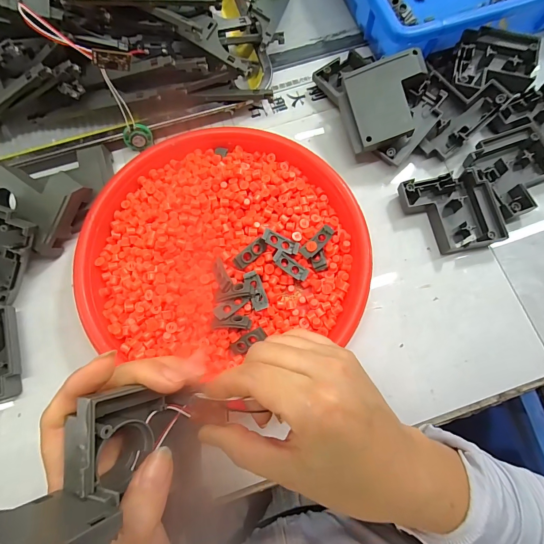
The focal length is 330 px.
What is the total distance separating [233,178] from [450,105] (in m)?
0.23

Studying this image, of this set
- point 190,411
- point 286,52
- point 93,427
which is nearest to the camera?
point 93,427

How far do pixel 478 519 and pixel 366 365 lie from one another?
0.440ft

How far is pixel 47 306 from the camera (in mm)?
311

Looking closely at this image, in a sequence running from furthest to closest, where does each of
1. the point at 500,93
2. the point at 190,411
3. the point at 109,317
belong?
1. the point at 500,93
2. the point at 109,317
3. the point at 190,411

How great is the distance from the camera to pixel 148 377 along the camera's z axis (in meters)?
0.16

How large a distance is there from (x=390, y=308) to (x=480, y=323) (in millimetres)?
82

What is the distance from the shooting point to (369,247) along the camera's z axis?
28.8 cm

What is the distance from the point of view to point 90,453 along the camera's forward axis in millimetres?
138

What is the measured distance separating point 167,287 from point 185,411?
11.8 cm

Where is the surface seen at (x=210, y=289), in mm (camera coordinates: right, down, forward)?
(-53, 15, 285)

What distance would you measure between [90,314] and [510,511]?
0.32m

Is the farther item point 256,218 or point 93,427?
point 256,218

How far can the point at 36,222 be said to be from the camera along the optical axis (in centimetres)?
29.8

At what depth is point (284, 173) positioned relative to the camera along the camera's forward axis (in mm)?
318

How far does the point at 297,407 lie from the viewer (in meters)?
0.15

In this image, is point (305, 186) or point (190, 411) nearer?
point (190, 411)

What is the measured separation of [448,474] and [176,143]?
0.33 meters

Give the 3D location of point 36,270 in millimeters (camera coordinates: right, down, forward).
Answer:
(-228, -1, 320)

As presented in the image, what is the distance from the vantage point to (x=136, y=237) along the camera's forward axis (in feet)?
0.99

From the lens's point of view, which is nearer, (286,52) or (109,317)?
(109,317)

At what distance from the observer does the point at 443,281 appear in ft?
1.03

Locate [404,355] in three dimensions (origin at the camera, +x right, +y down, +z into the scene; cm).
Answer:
(12.0, 7.5, 29.7)
